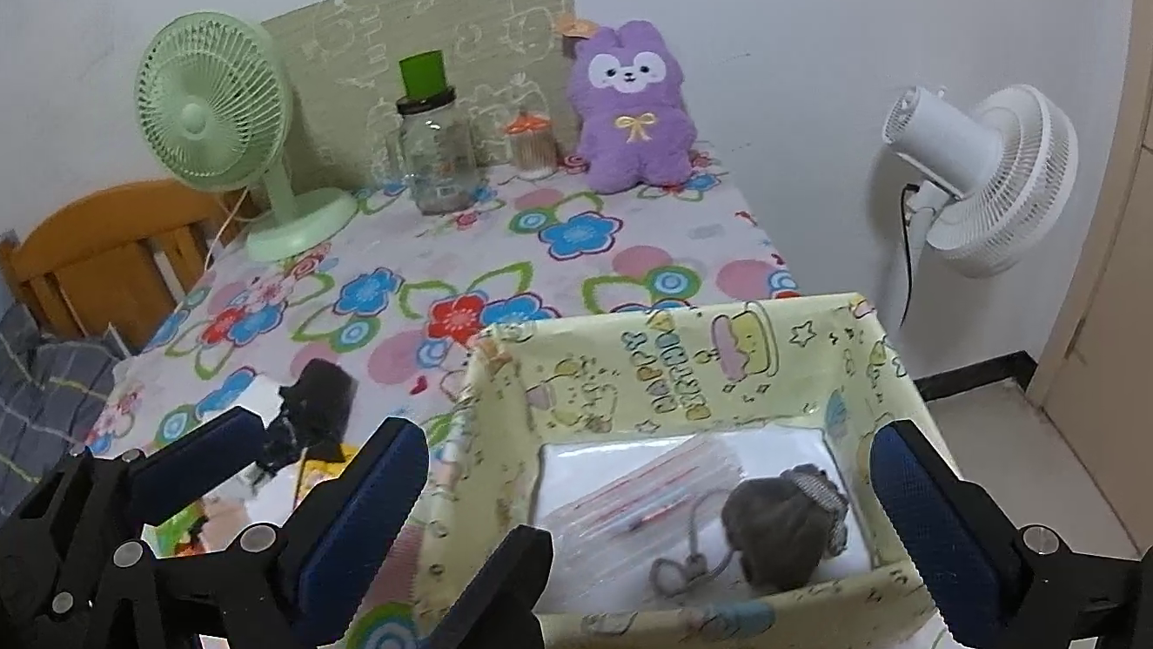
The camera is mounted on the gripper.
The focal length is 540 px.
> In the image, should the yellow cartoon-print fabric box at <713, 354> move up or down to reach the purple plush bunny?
Up
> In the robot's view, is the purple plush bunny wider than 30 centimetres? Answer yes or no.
No
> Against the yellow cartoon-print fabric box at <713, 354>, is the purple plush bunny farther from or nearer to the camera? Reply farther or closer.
Farther
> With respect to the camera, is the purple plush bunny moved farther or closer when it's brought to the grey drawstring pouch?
Closer
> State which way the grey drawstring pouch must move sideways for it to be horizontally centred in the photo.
Left
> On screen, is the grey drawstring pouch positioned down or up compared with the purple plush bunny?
Down
